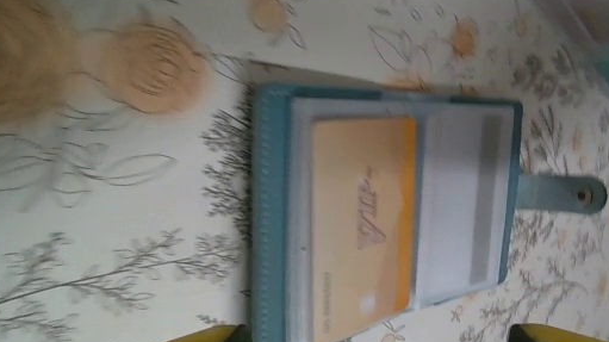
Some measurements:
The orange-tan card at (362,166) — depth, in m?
Roughly 0.179 m from the viewpoint.
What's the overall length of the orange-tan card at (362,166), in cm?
That's around 8.6 cm.
